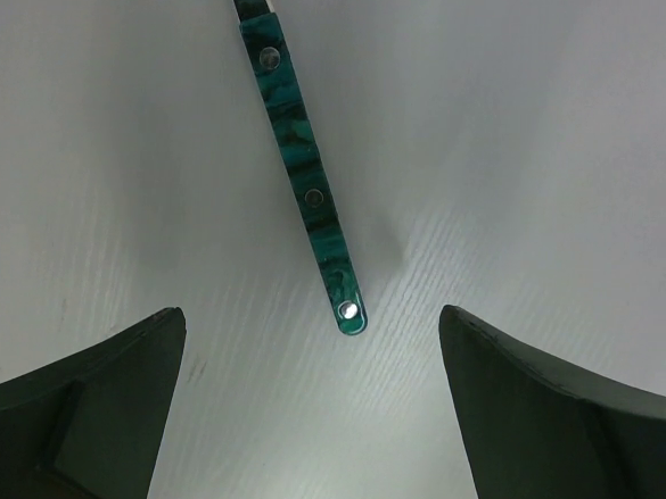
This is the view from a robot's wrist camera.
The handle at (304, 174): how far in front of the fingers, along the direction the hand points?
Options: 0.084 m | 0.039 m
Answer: 0.039 m
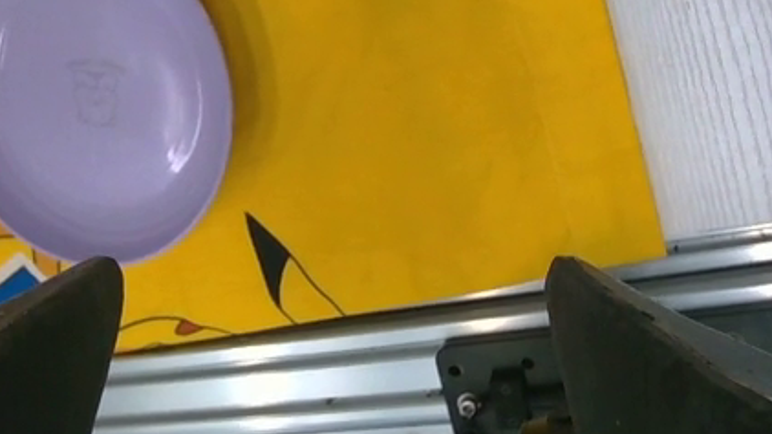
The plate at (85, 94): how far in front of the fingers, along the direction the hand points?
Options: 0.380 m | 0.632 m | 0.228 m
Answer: 0.228 m
